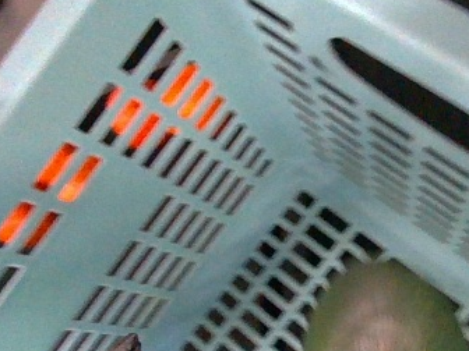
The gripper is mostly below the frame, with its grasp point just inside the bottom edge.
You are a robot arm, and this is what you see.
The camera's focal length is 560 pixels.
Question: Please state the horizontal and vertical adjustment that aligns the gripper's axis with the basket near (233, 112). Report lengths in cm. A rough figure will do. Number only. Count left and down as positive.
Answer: [3, 3]

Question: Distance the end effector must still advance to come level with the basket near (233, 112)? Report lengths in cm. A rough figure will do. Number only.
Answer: 21

